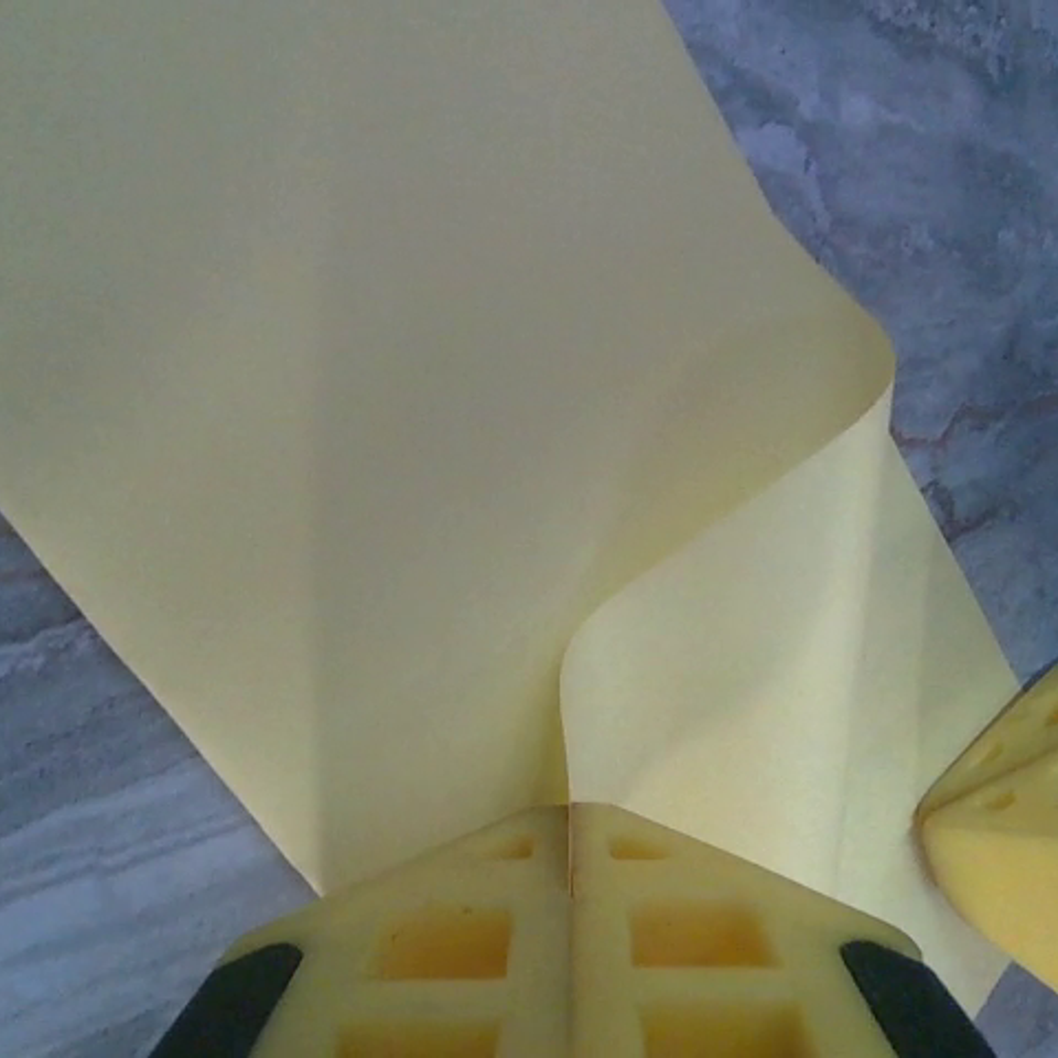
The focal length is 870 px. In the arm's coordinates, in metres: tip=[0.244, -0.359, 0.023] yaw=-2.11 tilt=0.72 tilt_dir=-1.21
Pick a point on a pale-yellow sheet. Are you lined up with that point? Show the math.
Pale-yellow sheet: at (344, 375)
Spot straight below the gripper: (537, 841)
Offset right in the picture ≈ -0.024 m
Offset up in the picture ≈ 0.051 m
Picture right, in the arm's axes = (cos(yaw), sin(yaw)) = (cos(-2.11), sin(-2.11)) = (-0.513, -0.858)
Picture up, in the arm's axes = (-sin(yaw), cos(yaw)) = (0.858, -0.513)
Move = offset right · picture right + offset up · picture up = -0.024 · (-0.513, -0.858) + 0.051 · (0.858, -0.513) = (0.056, -0.006) m
Goal = tip + move = (0.244, -0.359) + (0.056, -0.006) = (0.300, -0.365) m
Distance to move = √(0.056² + (-0.006)²) = 0.056 m
Lined up (within 0.02 m)? 0.056 ≥ 0.02, so no
